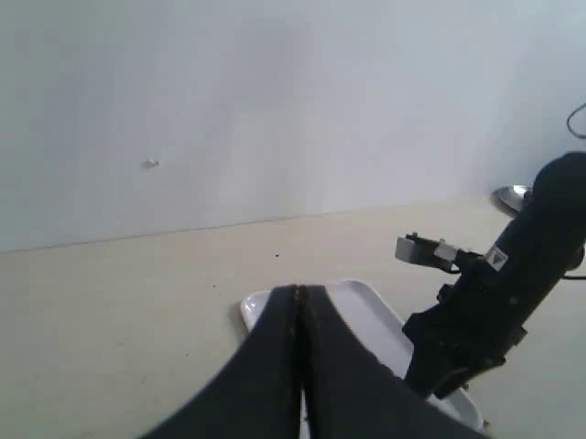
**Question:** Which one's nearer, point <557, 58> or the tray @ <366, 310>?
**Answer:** the tray @ <366, 310>

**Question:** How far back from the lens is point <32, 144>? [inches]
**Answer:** around 22.8 in

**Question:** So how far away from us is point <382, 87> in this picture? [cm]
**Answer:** around 76.2 cm

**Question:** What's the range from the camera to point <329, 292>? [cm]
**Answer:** around 63.2 cm

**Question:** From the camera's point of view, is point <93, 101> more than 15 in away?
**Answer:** yes

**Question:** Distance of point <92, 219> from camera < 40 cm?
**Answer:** no

